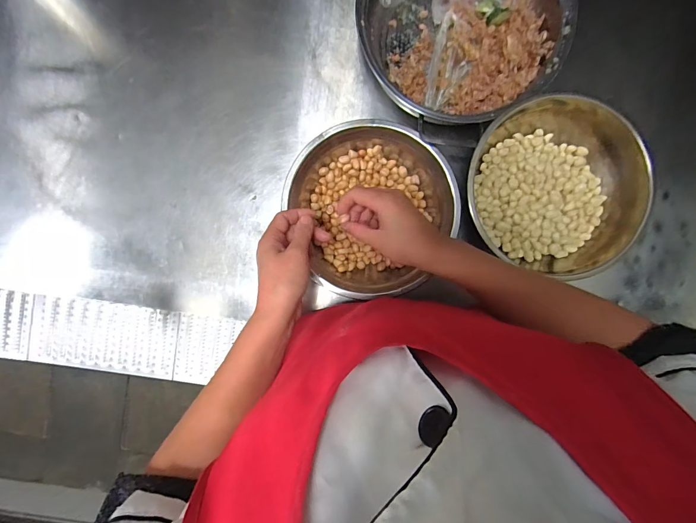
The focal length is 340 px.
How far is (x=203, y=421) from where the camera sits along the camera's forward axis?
299 millimetres

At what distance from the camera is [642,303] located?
0.504 meters

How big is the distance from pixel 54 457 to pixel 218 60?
1.696m

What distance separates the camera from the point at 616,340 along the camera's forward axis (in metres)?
0.279

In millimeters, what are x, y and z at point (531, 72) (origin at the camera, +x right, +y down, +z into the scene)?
(258, -265, 473)

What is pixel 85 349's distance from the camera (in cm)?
132.2

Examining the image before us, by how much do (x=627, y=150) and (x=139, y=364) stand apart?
1.587 metres

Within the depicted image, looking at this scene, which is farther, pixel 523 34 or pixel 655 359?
pixel 523 34

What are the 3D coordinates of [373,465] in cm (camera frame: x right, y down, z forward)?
(1.2, 9.7, 16.0)

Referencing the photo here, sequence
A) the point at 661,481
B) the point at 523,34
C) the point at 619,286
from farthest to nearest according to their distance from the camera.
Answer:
the point at 619,286 > the point at 523,34 > the point at 661,481

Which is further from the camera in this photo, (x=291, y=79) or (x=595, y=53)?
(x=595, y=53)

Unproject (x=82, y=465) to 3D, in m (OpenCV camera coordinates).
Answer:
(-1.063, 0.816, 1.351)

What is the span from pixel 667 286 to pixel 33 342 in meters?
1.910

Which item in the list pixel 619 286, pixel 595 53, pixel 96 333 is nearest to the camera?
pixel 619 286

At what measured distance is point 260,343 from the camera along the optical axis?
32.2 cm

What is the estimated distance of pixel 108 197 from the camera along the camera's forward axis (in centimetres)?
50.7

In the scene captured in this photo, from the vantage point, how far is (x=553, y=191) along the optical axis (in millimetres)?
467

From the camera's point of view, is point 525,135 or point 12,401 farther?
point 12,401

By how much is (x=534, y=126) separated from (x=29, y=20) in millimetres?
769

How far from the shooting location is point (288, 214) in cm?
39.6

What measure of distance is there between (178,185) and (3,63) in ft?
1.072

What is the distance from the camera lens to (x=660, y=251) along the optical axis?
50.7 centimetres

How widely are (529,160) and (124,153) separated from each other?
0.591 m
